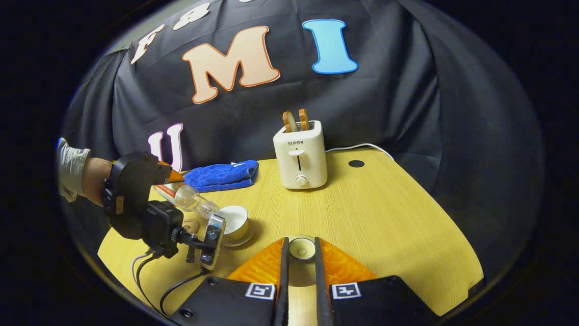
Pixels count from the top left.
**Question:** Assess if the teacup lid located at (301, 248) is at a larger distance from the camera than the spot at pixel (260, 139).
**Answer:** no

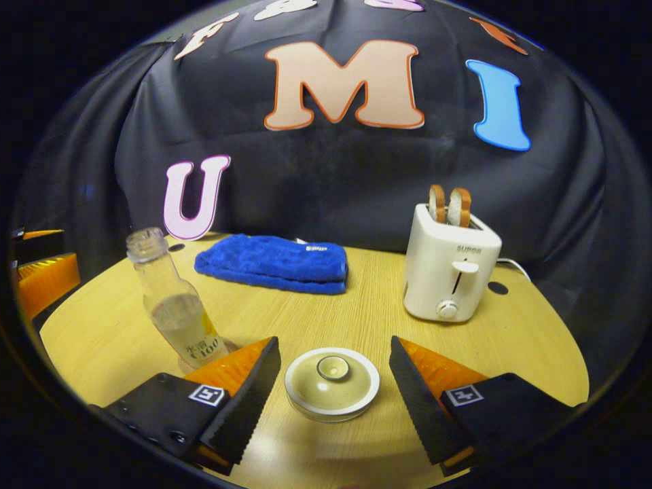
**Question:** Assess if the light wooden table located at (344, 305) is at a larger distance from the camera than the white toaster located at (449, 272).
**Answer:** yes

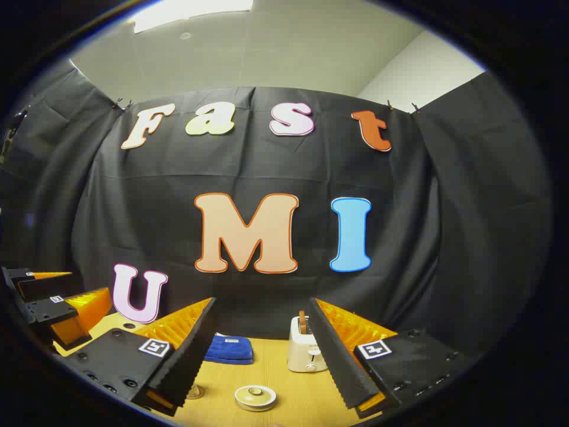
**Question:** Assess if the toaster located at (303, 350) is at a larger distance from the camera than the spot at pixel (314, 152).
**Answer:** no

